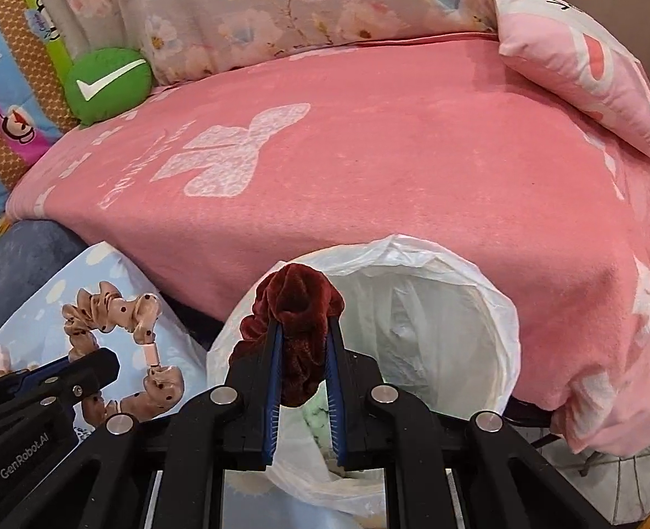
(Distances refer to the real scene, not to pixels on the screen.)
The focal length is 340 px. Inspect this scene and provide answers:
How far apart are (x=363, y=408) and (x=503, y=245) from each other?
0.882 ft

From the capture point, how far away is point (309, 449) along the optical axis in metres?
0.258

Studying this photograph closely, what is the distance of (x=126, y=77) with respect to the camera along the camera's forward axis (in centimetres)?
94.4

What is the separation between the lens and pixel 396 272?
1.102ft

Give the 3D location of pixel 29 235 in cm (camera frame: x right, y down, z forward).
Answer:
(-78.7, -6.6, 65.4)

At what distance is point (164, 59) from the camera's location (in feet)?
3.068

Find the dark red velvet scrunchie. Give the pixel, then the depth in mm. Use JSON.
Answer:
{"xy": [296, 311], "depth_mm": 127}

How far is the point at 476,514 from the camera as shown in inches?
2.18

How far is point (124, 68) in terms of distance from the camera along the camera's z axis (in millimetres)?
935

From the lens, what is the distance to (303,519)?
19.9cm

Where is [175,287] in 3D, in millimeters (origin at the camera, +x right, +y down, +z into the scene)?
(-261, 43, 555)

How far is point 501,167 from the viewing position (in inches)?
13.57

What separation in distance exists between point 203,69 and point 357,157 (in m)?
0.906

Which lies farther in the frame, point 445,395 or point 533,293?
point 445,395

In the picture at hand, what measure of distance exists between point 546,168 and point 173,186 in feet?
1.684

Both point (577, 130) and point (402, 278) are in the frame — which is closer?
point (402, 278)

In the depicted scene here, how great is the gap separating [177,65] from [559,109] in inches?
45.08

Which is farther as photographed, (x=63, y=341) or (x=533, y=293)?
(x=63, y=341)
